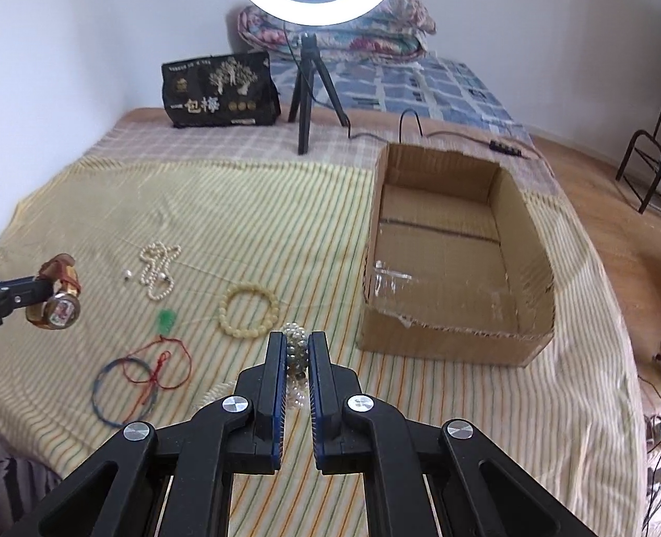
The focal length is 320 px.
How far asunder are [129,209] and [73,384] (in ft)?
0.86

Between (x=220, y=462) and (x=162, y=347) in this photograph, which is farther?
(x=162, y=347)

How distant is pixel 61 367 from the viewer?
0.744 ft

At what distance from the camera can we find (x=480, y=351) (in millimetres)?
229

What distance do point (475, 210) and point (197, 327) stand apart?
358 millimetres

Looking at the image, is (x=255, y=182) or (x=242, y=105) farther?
(x=242, y=105)

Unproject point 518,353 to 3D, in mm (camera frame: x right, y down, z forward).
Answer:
(153, 69, 223)

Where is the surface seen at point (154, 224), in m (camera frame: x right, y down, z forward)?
(-0.226, -0.056, 0.368)

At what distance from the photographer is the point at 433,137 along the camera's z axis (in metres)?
0.55

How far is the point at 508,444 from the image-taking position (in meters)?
0.21

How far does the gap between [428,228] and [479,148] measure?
0.30 meters

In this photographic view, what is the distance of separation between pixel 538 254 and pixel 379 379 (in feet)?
0.65

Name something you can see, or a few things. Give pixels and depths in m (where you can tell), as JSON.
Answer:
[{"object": "open cardboard box", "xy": [450, 337], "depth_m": 0.217}, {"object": "tripod", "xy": [310, 84], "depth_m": 0.455}, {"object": "cream bead bracelet", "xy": [250, 311]}, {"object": "green pendant", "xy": [166, 320], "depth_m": 0.276}, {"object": "blue ring", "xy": [118, 395]}, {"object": "white pearl necklace", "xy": [297, 355]}]

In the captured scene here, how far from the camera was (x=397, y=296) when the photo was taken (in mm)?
295

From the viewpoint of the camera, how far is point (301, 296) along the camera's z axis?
0.30m

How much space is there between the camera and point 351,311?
0.29m

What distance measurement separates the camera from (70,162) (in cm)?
48.8

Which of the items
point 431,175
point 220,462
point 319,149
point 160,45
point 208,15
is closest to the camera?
point 220,462
